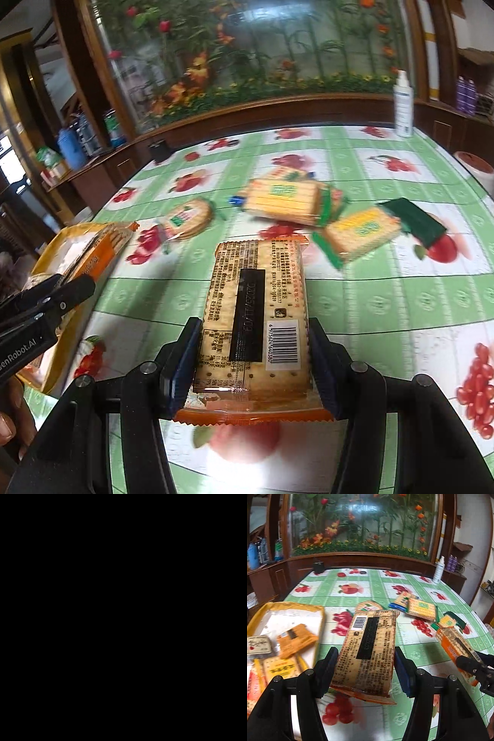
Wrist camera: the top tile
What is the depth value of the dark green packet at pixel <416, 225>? approximately 22.4cm
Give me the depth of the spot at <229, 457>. approximately 12.1cm
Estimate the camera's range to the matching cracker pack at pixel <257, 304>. approximately 11.5cm
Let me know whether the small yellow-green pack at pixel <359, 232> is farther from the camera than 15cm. yep
